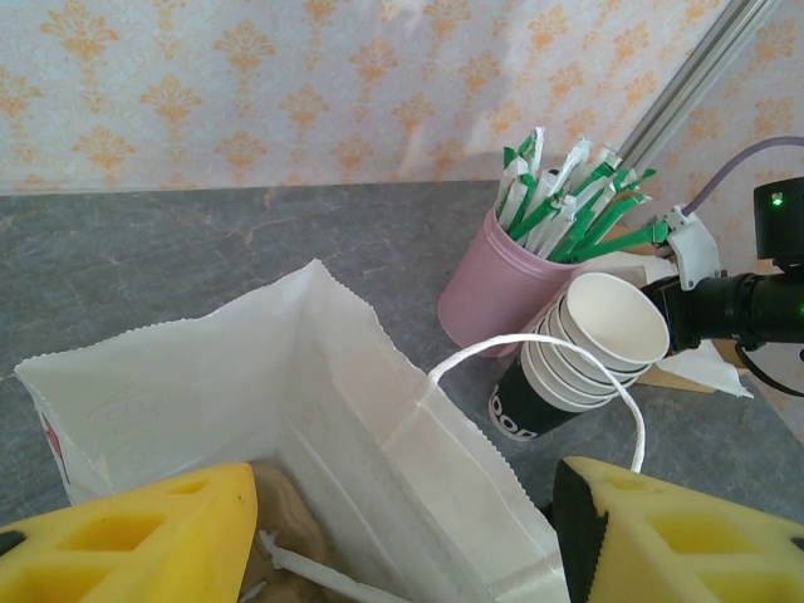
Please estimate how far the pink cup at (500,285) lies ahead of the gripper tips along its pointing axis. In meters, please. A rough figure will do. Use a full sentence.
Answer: To be level with the pink cup at (500,285), the gripper must still advance 0.36 meters.
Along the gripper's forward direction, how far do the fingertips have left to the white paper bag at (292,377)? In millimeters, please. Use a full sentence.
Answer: The white paper bag at (292,377) lies ahead of the gripper tips, along the gripper axis, by 167 millimeters.
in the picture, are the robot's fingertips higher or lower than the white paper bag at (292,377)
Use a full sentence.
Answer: The robot's fingertips are lower in the picture.
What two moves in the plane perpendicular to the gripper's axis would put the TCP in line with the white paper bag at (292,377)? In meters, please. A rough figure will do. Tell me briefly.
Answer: You'd move 0.06 meters to the left and 0.09 meters down.
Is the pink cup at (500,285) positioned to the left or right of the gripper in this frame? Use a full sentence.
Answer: With the gripper as reference, the pink cup at (500,285) sits to the right.
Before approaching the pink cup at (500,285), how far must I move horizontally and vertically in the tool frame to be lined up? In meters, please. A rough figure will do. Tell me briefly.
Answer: You'd move 0.09 meters to the right and 0.12 meters down.
